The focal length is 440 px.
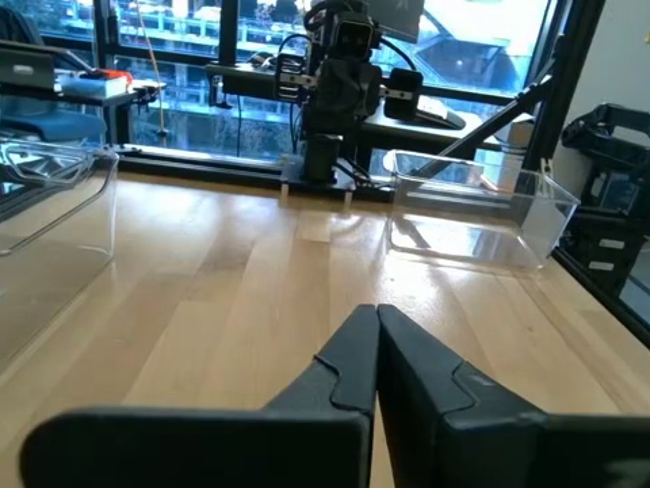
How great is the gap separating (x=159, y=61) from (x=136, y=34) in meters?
0.267

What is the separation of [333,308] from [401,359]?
0.377 m

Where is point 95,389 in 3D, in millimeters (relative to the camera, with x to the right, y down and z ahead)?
(-163, 104, 313)

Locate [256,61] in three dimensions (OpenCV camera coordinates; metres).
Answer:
(-0.207, -0.552, 1.332)

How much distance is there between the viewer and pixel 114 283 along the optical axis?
43.8 cm

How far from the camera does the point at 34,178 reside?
23.34 inches

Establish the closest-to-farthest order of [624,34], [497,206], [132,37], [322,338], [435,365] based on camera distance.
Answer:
[435,365] → [322,338] → [497,206] → [624,34] → [132,37]

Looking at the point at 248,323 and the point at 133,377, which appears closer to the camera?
the point at 133,377

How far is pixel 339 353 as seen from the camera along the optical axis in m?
0.077

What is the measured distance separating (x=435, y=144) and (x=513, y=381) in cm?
84.3

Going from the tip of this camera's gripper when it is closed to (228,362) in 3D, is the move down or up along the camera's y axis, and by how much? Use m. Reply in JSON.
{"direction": "down", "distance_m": 0.076}

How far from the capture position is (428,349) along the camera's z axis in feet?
0.255

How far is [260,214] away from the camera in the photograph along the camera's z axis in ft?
2.166

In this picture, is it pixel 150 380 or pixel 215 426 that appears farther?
pixel 150 380

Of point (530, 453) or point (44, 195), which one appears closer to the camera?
point (530, 453)

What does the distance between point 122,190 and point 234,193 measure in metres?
0.171

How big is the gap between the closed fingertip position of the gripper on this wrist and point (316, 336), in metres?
0.301

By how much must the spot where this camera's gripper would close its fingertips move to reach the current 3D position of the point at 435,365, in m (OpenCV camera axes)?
(0.005, 0.000, -0.038)

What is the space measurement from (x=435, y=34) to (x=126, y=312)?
11.770 feet

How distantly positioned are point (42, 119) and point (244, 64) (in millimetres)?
2265

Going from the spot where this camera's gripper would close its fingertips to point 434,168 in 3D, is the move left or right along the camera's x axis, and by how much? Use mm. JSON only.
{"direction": "right", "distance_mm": 163}

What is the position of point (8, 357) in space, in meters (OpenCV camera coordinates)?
(-0.236, 0.084, 0.328)

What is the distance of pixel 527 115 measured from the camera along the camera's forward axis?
2.453 feet

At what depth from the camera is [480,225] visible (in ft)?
1.968

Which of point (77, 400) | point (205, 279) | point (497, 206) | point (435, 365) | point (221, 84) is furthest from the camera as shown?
point (221, 84)

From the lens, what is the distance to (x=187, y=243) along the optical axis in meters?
0.541

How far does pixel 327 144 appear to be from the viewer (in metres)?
0.730
